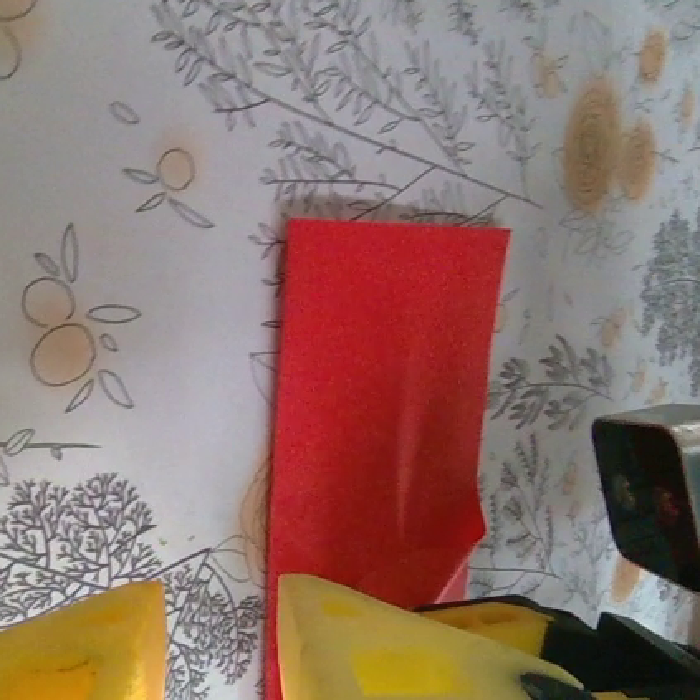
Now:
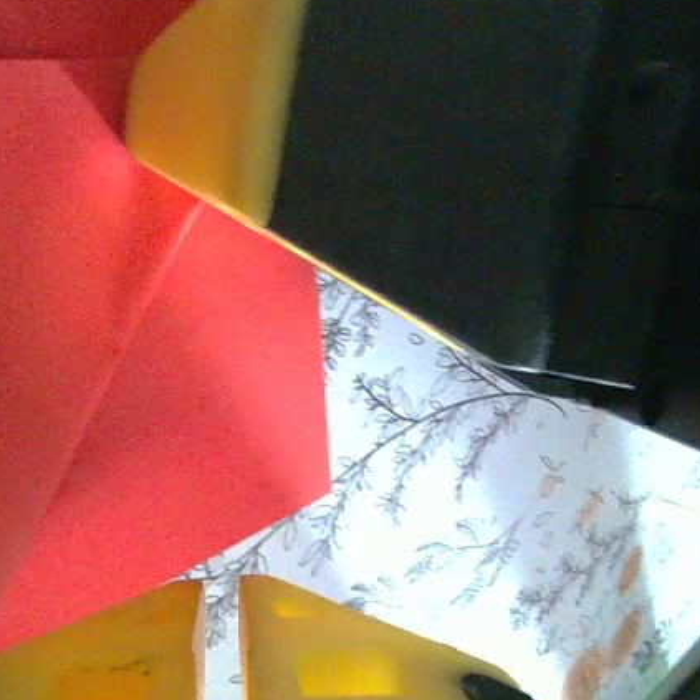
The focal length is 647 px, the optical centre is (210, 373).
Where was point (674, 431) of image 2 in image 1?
moved
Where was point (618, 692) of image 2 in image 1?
out of view
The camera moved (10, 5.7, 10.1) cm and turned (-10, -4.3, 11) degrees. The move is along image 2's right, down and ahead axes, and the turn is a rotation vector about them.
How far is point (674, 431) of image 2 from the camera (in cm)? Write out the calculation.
Same point in image 1: it moved, so can't triangulate
Depth by eye ≈ 7.0 cm
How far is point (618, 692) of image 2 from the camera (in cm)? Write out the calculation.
Same point in image 1: out of view, so can't triangulate
Depth by eye ≈ 30.7 cm
